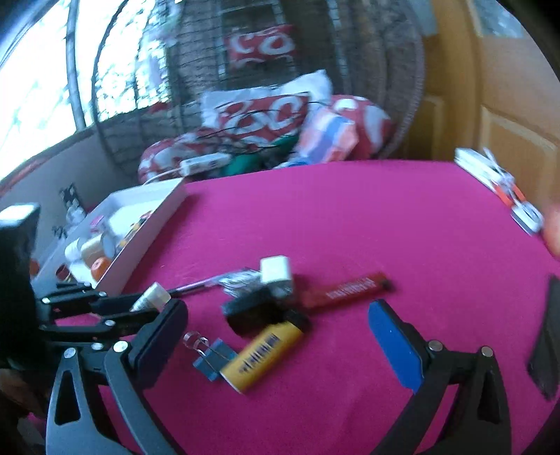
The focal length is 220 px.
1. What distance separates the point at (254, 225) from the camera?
0.289 m
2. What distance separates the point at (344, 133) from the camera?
0.384 m
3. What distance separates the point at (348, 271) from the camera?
0.203 m
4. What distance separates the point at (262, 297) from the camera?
0.165 m
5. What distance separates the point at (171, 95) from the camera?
0.689 m
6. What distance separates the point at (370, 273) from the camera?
0.195 m
